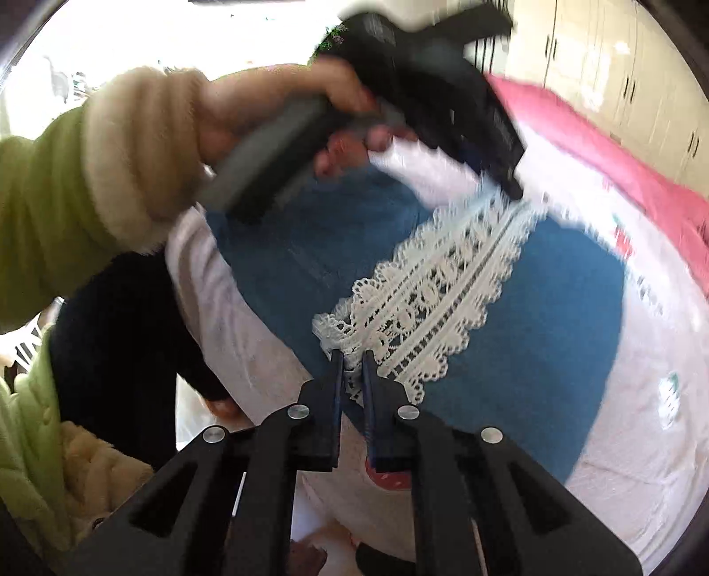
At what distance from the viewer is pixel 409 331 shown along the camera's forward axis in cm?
14.2

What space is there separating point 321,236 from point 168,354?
23.5 centimetres

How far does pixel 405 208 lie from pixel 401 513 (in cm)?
21.5

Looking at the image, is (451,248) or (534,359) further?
(451,248)

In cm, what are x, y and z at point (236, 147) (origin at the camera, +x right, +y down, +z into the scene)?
(-5.7, -7.2, 11.3)

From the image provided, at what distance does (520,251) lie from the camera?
0.181m

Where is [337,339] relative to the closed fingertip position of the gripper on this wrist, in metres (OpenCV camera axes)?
(-0.008, -0.012, 0.011)

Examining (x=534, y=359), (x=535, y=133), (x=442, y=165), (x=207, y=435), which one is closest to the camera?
(x=207, y=435)

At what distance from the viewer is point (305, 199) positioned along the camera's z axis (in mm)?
201

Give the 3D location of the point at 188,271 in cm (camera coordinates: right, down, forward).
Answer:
(-15.7, -2.0, 22.8)

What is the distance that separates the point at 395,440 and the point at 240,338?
156 mm

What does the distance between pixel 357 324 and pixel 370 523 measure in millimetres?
131

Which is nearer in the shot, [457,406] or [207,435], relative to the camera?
[207,435]

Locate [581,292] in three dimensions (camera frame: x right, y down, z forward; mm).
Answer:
(195, 0, 169)

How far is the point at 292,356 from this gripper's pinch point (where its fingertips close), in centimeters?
6.0

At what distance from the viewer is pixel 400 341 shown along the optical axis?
139mm

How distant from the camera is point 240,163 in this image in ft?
0.380

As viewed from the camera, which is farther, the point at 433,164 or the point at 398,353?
the point at 433,164

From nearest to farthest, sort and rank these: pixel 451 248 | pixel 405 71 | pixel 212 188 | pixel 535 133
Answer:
pixel 405 71 < pixel 212 188 < pixel 451 248 < pixel 535 133

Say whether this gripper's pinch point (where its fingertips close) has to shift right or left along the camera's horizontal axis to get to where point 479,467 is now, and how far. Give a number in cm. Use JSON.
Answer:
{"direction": "right", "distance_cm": 3.3}

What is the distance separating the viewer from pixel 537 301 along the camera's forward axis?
160 mm

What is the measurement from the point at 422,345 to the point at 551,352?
95 millimetres

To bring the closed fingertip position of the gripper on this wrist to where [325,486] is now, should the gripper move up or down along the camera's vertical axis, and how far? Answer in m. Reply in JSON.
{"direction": "down", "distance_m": 0.085}

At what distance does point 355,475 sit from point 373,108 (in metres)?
0.205

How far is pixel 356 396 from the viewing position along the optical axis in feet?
0.424

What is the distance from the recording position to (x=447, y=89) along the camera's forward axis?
93 mm

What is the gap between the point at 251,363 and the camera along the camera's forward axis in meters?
0.183
